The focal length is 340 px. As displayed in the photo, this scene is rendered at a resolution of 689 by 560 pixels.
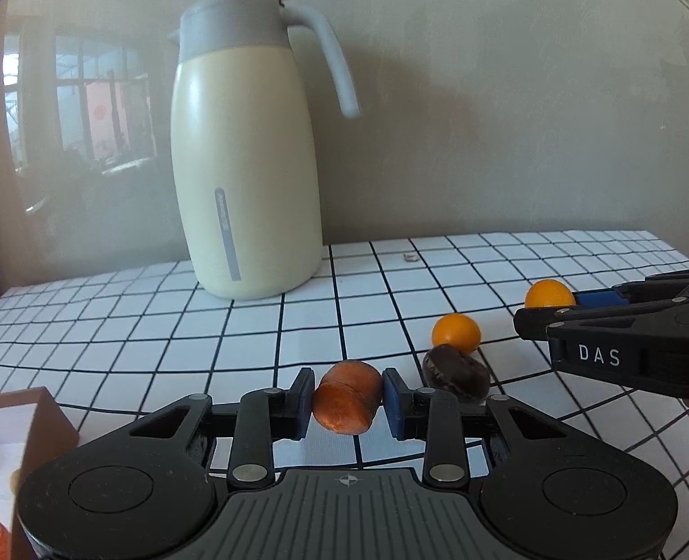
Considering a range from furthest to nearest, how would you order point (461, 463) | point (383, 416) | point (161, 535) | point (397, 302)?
point (397, 302) > point (383, 416) > point (461, 463) > point (161, 535)

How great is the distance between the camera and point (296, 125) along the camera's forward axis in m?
0.25

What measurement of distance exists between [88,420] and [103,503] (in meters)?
0.19

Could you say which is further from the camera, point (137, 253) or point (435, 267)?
point (137, 253)

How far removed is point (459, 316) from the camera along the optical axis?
0.688ft

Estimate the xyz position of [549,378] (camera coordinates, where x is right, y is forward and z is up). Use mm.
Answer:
(139, 190, -65)

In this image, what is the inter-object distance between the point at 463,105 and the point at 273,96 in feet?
0.80

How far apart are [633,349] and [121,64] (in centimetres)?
51.4

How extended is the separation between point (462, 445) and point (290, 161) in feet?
0.80

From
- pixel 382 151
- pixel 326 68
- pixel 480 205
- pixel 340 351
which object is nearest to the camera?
pixel 340 351

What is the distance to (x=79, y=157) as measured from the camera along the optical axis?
1.068 feet

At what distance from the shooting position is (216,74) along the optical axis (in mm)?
209

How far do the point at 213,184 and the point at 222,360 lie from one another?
0.439 feet

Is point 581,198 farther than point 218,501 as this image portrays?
Yes

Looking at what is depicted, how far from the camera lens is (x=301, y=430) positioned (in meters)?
0.10

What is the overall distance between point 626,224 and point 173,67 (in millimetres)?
731

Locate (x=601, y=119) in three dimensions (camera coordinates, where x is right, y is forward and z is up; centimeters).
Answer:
(38.8, 35.5, 25.0)

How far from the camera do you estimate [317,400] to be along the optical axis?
127mm

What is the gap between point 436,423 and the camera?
0.261 ft

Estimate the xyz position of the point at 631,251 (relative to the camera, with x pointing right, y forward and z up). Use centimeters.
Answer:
(41.3, 35.3, 4.8)

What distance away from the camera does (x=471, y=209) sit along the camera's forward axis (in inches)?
16.25

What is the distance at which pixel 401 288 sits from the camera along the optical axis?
0.30 meters

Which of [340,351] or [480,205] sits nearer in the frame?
[340,351]
